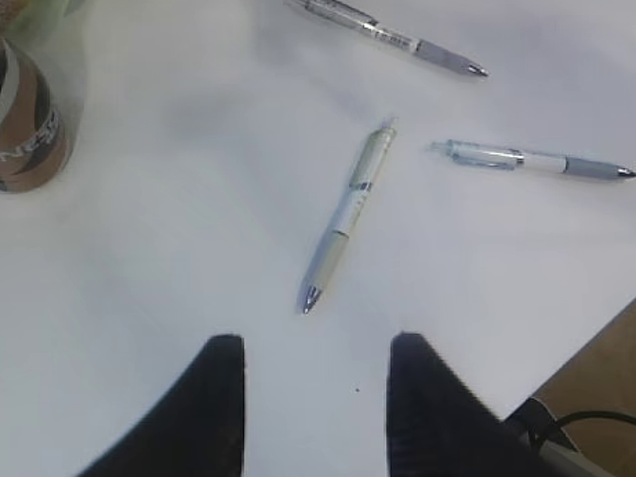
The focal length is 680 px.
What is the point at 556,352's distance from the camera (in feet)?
1.462

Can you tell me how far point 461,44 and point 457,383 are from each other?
1.426ft

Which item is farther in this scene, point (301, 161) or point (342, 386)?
point (301, 161)

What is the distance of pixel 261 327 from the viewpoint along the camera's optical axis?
41.2cm

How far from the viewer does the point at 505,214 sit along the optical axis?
1.520ft

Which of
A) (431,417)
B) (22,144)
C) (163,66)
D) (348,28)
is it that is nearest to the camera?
(431,417)

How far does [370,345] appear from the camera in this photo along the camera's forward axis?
42.2 cm

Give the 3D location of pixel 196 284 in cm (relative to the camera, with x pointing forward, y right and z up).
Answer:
(41.1, -7.3, -2.8)

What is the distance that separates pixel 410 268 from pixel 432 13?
0.637 ft

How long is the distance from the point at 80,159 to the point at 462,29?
28.5 cm

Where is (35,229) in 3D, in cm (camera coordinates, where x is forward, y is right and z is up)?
(40.1, -16.7, 0.5)

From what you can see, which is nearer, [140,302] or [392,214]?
[140,302]

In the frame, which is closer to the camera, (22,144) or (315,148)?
(22,144)

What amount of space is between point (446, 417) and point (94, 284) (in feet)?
1.126

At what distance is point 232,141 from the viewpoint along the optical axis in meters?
0.439

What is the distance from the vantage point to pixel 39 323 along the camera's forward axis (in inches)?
15.30

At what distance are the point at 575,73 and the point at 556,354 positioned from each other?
20.9 centimetres

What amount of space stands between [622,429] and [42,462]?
3.719 ft

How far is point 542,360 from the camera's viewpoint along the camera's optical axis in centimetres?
44.2

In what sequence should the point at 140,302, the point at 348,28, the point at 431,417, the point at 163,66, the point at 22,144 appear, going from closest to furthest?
the point at 431,417 < the point at 22,144 < the point at 140,302 < the point at 163,66 < the point at 348,28

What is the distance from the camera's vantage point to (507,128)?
481mm

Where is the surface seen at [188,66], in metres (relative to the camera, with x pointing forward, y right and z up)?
(0.447, -0.086, 0.115)

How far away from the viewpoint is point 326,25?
0.474 meters
